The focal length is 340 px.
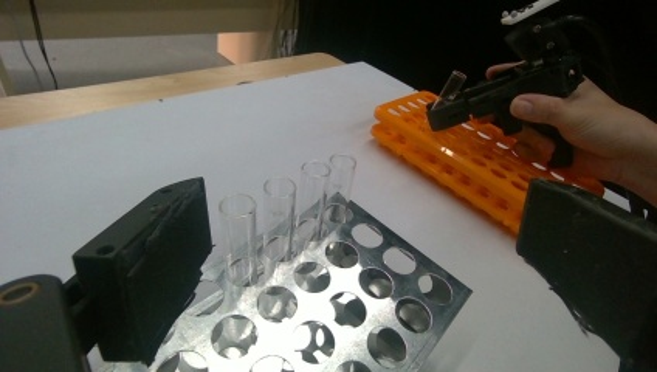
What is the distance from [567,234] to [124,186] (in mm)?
312

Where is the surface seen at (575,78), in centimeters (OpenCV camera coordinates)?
(22.2, -9.7, 30.0)

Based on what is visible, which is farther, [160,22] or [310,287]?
[160,22]

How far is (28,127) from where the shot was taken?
1.044ft

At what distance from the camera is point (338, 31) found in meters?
1.41

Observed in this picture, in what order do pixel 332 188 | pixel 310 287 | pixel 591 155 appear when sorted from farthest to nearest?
1. pixel 591 155
2. pixel 332 188
3. pixel 310 287

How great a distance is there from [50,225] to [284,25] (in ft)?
5.60

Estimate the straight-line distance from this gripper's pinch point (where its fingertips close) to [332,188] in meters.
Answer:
0.08

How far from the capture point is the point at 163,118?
376 mm

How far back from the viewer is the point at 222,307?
0.15 meters

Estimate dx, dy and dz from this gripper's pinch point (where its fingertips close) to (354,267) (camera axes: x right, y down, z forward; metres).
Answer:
(0.004, 0.042, 0.069)

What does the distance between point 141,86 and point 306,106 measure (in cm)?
22.6

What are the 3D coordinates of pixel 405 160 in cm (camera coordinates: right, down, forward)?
(9.4, -3.1, 41.1)

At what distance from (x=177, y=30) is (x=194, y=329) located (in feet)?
5.50

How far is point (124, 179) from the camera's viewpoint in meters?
0.29

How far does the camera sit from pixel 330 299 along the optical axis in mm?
162

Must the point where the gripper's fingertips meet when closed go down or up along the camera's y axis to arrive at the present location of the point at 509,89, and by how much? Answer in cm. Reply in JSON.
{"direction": "up", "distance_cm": 9.3}

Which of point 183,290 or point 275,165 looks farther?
point 275,165

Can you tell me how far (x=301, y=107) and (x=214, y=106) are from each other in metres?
0.11

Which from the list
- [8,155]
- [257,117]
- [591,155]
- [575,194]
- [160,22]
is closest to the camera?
[575,194]

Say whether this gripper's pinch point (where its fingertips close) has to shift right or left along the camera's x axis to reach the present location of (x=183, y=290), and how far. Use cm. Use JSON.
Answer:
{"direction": "left", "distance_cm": 4.4}

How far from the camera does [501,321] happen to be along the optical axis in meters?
0.26

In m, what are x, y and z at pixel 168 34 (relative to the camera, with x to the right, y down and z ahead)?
(-0.713, -0.674, 1.487)

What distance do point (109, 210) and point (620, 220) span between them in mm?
306

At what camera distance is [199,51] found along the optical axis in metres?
2.15

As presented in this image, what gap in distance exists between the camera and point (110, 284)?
0.194ft

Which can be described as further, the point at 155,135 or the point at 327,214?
the point at 155,135
